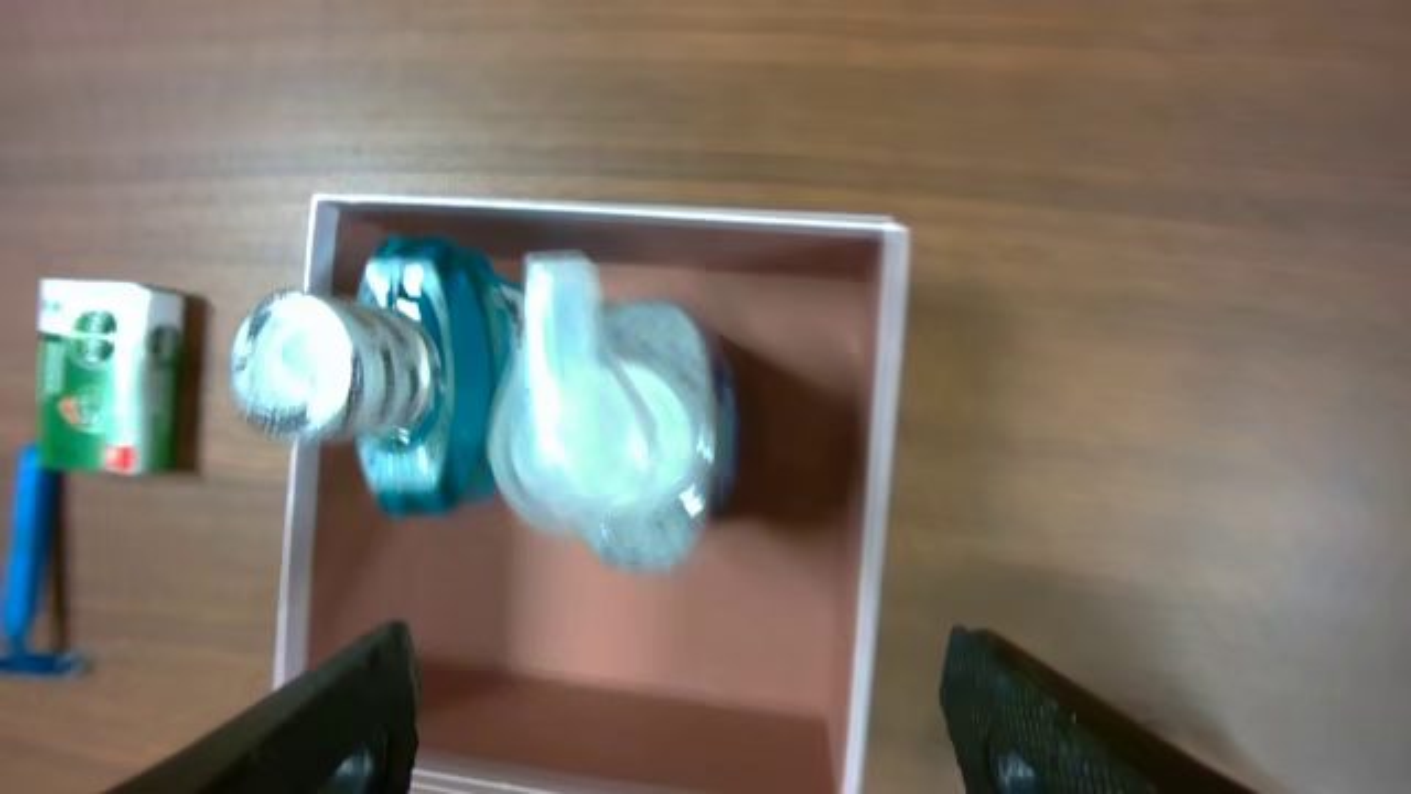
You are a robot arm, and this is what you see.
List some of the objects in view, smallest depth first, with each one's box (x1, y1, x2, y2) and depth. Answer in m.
1. teal bottle: [231, 238, 518, 516], 0.167 m
2. brown open box: [276, 196, 908, 794], 0.311 m
3. green and white box: [37, 280, 185, 474], 0.320 m

